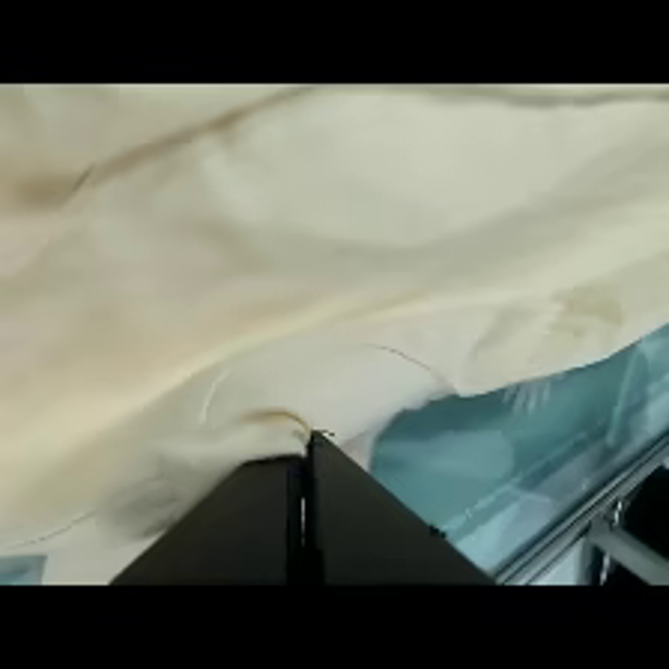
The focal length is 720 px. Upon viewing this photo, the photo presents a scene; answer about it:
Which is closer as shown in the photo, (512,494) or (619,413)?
(512,494)

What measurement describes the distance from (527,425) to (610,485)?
0.193 m

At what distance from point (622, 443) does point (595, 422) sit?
0.076 m

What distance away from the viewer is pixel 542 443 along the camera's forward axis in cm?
51.6

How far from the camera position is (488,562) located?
0.505 metres

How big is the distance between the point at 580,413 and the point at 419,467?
204mm

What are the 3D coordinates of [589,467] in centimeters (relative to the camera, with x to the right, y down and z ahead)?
(23.1, 10.1, 59.5)

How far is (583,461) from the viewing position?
58.1cm

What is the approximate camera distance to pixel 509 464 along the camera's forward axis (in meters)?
0.488

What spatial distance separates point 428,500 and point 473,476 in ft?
0.154

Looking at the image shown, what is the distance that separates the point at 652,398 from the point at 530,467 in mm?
220

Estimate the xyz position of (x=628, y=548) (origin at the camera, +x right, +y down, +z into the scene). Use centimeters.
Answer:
(26.8, 17.1, 60.7)

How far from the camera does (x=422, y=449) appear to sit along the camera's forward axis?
1.334 ft

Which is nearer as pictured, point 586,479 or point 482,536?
point 482,536

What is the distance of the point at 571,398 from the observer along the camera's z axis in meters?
0.531

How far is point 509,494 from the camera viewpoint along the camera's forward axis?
499mm

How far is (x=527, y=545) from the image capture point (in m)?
0.544

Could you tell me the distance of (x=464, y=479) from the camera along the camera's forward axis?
45.0 cm

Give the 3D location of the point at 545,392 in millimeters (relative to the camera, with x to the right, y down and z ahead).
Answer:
(161, 32, 495)
